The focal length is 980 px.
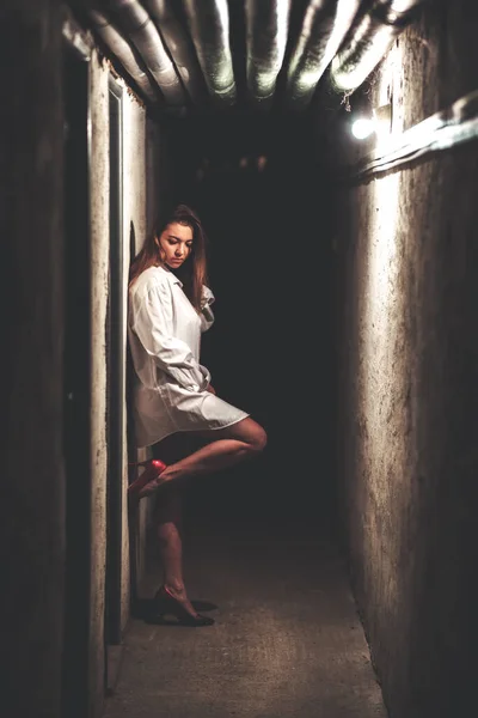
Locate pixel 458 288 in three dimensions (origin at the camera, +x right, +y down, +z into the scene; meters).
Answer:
(0.75, -0.24, 3.33)

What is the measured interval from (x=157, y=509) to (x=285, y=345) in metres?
5.47

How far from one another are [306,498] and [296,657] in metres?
3.94

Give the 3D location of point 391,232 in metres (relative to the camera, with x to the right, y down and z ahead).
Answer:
(0.76, -0.63, 4.86)

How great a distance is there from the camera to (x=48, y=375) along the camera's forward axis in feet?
10.4

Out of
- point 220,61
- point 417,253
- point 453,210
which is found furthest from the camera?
point 220,61

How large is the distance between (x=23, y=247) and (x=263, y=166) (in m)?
9.09

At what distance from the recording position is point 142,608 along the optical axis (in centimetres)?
630

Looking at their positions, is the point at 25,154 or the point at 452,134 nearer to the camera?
the point at 25,154

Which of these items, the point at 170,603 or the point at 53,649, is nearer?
the point at 53,649

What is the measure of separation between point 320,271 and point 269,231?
2.81ft

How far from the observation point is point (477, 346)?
122 inches

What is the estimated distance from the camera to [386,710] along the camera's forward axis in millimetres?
4820

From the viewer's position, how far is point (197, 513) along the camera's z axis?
878 centimetres

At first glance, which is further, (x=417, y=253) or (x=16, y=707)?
(x=417, y=253)

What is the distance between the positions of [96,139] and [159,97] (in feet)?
7.85

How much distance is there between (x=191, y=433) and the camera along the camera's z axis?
625 centimetres

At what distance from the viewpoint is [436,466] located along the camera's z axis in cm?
363

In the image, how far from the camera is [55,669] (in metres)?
3.33

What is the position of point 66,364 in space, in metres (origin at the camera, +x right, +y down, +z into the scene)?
(-0.67, 0.02, 3.79)

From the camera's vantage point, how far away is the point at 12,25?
281 centimetres

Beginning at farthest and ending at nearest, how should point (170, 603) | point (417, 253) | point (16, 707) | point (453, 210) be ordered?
point (170, 603), point (417, 253), point (453, 210), point (16, 707)

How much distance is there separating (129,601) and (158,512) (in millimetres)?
587
